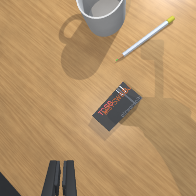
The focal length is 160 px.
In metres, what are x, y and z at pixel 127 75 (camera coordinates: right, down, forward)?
(0.066, -0.053, 0.383)

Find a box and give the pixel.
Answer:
[117, 106]

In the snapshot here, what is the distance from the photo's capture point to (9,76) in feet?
1.42

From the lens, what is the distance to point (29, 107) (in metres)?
0.43

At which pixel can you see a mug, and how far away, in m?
(101, 6), 0.382 m

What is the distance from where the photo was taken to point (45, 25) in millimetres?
409

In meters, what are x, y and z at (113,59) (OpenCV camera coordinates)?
(0.034, -0.090, 0.386)

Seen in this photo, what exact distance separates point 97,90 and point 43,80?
0.498 ft

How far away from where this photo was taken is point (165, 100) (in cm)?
37.3

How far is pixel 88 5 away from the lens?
36.2 cm

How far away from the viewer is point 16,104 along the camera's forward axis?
1.419 ft

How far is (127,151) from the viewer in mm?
390

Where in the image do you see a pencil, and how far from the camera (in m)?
(147,37), 0.365 m

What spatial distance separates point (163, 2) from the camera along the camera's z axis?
367 mm
